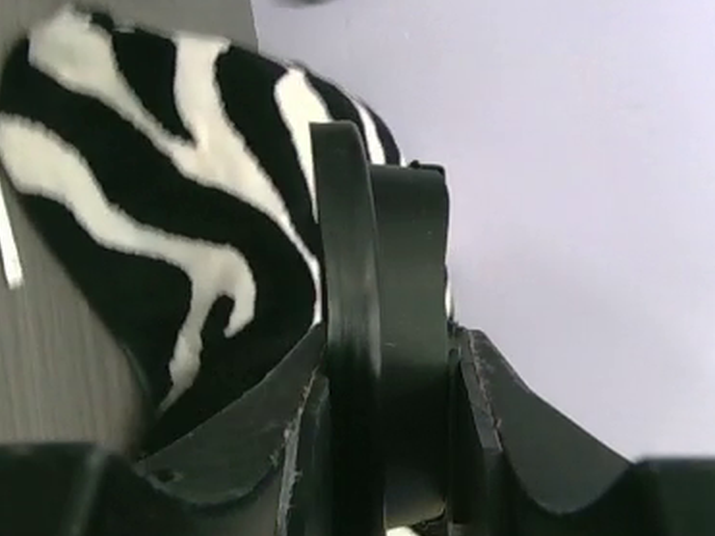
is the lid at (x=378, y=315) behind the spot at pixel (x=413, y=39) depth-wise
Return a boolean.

false

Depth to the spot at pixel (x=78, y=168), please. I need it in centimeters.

48.2 cm

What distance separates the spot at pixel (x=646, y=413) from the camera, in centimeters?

67.5 cm

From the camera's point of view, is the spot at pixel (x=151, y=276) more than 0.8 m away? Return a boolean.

false

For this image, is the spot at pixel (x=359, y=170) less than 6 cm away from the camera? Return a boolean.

false

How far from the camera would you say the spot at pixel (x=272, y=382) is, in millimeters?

111 mm

